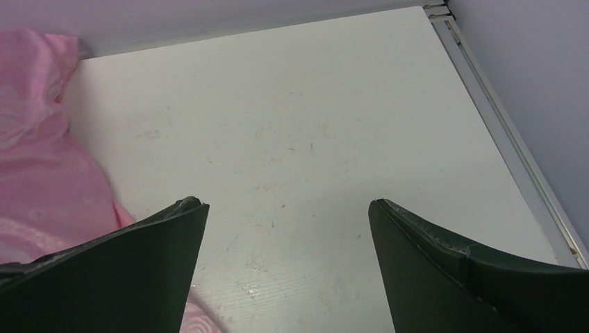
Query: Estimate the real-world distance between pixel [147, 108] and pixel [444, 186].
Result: 48.3 cm
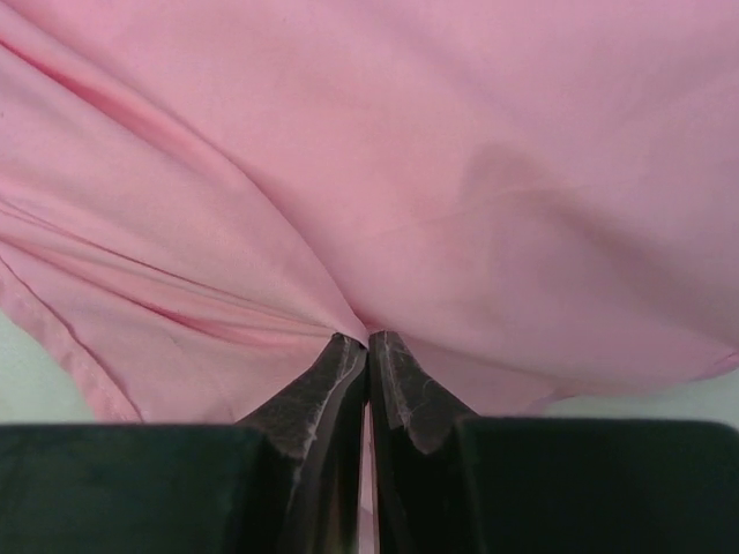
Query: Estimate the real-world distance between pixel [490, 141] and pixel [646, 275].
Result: 7.3 cm
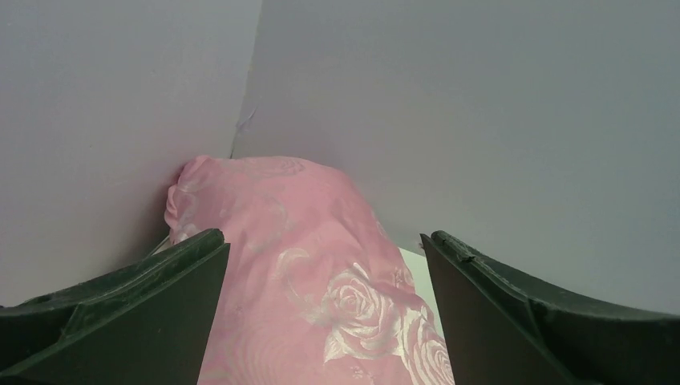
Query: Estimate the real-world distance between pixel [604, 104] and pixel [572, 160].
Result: 11.1 cm
